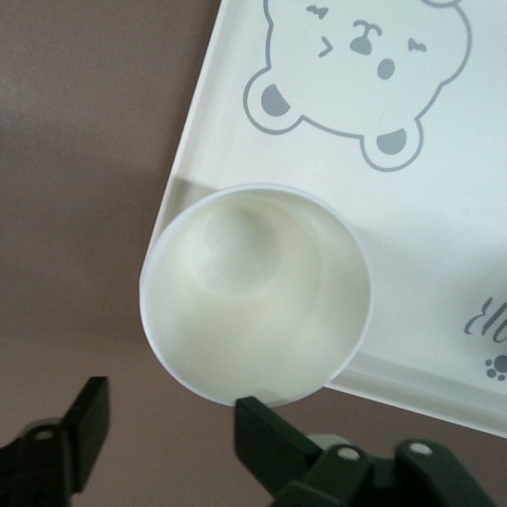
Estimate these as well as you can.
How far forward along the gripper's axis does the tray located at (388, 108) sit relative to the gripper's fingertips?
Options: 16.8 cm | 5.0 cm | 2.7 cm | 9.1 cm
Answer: 5.0 cm
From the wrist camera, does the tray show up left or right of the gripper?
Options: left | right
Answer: right
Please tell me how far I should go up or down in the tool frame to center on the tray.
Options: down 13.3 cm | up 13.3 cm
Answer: up 13.3 cm
